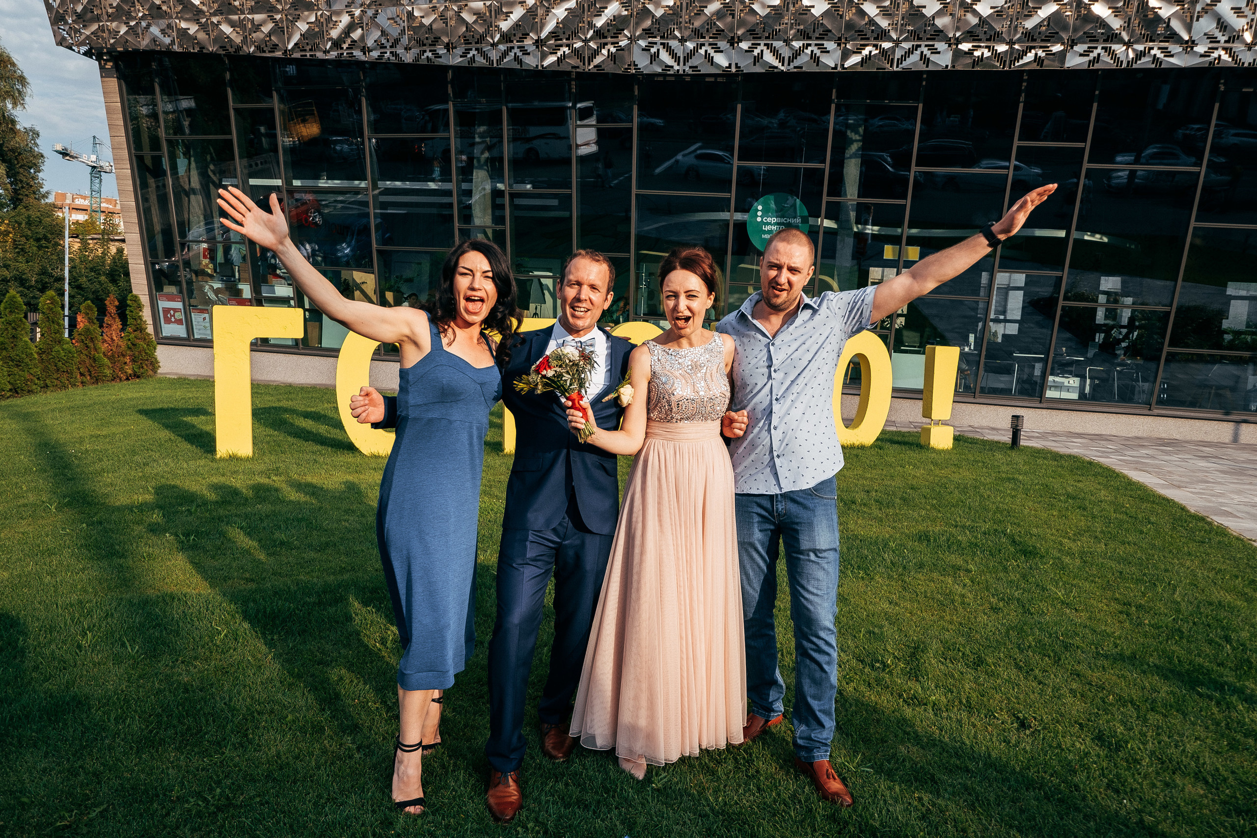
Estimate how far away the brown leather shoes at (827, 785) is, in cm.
256.6
